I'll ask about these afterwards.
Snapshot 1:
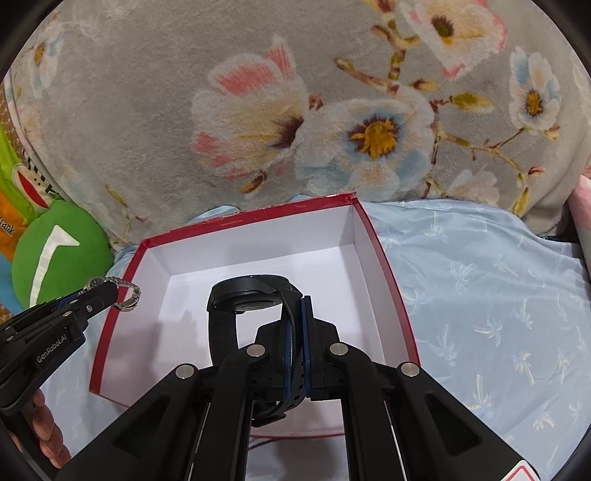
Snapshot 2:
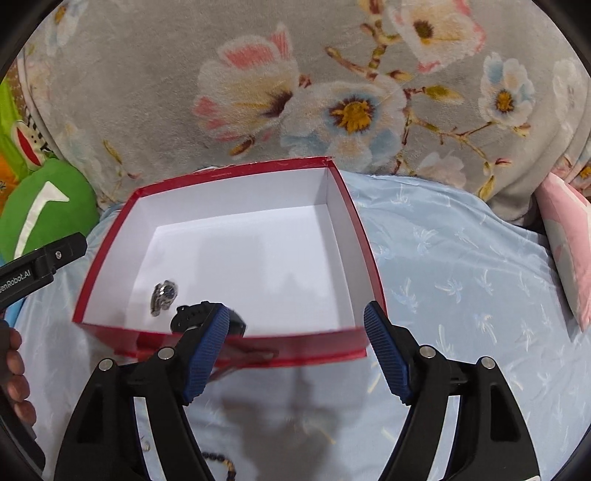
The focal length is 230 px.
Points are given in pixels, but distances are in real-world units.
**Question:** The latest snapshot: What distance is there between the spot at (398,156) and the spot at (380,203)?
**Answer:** About 12.0 centimetres.

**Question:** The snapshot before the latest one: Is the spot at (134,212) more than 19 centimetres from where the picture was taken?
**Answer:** Yes.

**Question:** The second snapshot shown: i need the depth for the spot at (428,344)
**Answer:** About 22.4 centimetres.

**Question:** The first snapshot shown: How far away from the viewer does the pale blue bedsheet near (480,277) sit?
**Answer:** About 24.8 centimetres.

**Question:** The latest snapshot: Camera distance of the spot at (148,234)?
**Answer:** About 34.4 centimetres.

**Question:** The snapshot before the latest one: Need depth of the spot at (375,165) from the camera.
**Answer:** About 31.0 centimetres.

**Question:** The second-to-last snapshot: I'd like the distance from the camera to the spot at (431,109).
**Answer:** About 22.5 centimetres.

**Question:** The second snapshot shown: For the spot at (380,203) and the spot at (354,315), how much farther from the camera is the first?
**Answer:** About 10.7 centimetres.

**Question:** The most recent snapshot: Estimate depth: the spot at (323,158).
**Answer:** About 31.0 centimetres.

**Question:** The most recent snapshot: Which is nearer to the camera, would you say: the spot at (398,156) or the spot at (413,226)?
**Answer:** The spot at (413,226).

